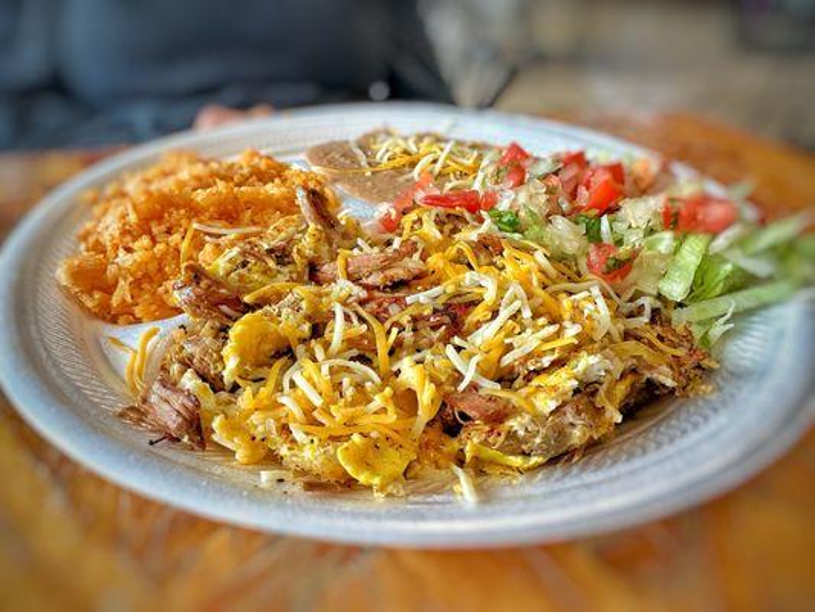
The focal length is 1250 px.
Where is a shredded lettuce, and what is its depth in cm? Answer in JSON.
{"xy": [772, 234], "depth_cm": 34.2}
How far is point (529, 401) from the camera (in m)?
0.377
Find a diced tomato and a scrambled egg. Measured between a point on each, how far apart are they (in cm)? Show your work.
Diced tomato: pixel (699, 214), depth ≈ 38.2 cm
Scrambled egg: pixel (259, 343), depth ≈ 38.2 cm
Offset in the image plane ≈ 14.1 cm
Depth offset = 38.2 − 38.2 = 0.0 cm
Straight-line distance = √(offset in the image plane² + depth offset²) = √(14.1² + 0.0²) = 14.1 cm
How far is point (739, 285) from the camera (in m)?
0.385
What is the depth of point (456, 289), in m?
0.388
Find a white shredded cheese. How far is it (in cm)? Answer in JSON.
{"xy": [337, 329], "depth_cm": 38.2}
